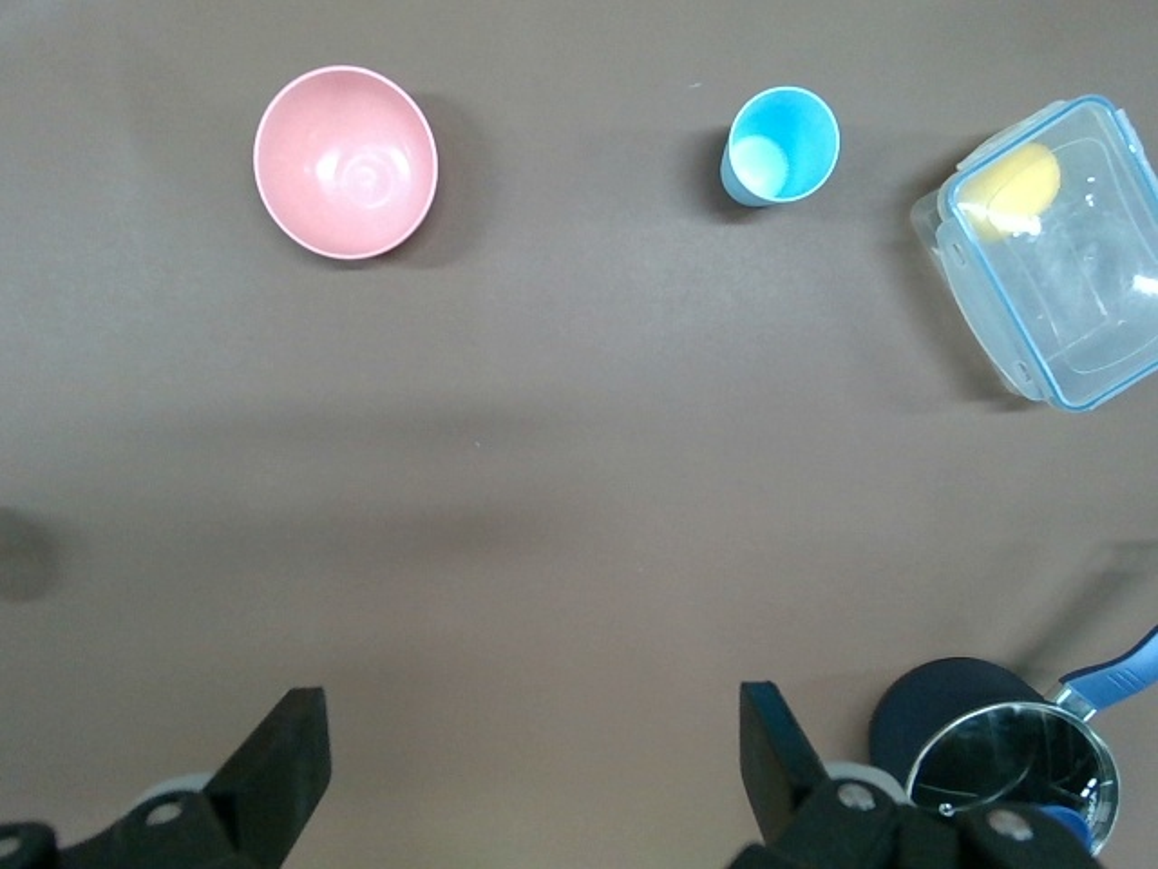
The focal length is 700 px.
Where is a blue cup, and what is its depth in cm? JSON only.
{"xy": [782, 147], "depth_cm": 54.2}
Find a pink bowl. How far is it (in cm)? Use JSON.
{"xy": [346, 162], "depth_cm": 54.3}
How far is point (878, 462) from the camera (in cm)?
59.2
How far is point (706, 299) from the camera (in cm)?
57.1
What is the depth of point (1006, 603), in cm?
61.2
